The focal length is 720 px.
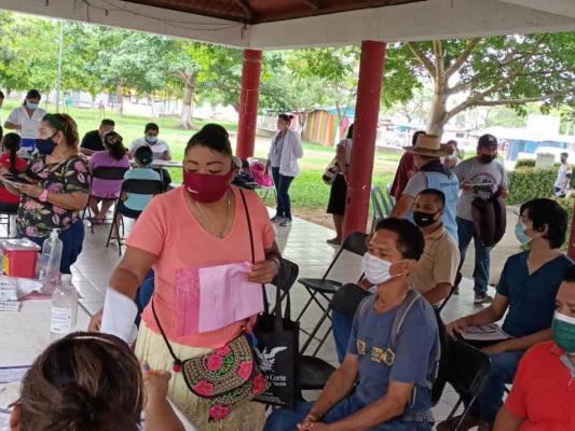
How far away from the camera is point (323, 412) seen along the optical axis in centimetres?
283

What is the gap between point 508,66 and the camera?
1465cm

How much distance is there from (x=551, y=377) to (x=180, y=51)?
24682mm

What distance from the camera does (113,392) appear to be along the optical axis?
4.26ft

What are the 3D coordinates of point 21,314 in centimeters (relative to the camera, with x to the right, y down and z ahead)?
(-108, 40, 298)

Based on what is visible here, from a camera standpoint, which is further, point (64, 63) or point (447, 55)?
point (64, 63)

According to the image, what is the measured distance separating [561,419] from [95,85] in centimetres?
2683

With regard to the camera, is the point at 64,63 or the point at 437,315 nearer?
the point at 437,315

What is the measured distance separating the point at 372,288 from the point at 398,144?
3520 centimetres

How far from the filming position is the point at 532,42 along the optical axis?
14.3 m

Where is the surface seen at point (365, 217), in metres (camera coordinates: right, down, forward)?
(0.96, 0.02, 8.85)

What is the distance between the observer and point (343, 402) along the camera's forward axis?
283 centimetres

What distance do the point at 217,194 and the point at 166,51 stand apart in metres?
24.9

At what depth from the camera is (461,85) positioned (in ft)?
47.7

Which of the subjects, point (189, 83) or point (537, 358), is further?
point (189, 83)

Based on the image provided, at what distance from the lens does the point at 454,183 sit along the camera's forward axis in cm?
585

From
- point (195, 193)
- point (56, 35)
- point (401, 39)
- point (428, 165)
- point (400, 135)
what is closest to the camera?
point (195, 193)

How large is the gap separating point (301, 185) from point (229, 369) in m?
15.2

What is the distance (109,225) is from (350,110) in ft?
112

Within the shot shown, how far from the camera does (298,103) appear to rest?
38.2 m

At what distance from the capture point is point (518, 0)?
513 cm

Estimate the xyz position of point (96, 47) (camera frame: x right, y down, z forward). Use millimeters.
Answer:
(-6953, -6128, 26714)

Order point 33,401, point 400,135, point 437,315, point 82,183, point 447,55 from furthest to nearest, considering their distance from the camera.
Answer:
point 400,135 → point 447,55 → point 82,183 → point 437,315 → point 33,401
